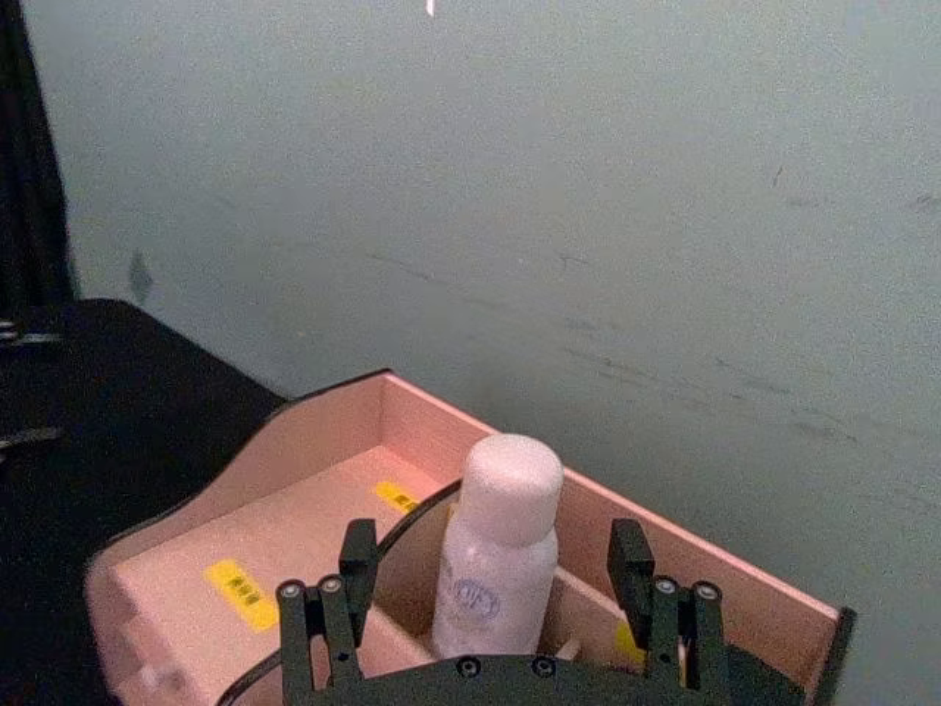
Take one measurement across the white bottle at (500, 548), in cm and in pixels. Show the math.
Real size ≈ 4.3 cm
Opposite edges: (443, 542), (557, 555)
Size in pixels = √((557 − 443)² + (555 − 542)²) = 115 px
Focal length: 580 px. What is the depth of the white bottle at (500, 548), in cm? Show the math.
Depth = focal length × real size ÷ size in pixels = 580 × 4.3 ÷ 115 = 21.7 cm
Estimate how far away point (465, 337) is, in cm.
43.7
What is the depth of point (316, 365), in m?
0.57
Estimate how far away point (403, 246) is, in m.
0.45
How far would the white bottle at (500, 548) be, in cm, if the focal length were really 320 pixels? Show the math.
Depth = focal length × real size ÷ size in pixels = 320 × 4.3 ÷ 115 = 12.0 cm
